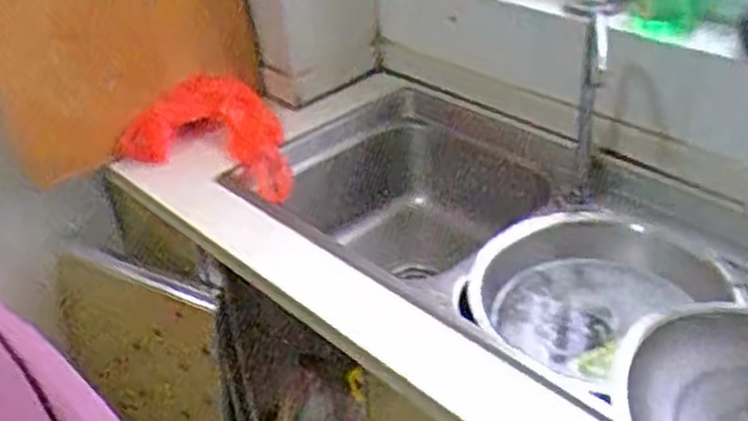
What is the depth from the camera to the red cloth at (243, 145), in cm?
130.6
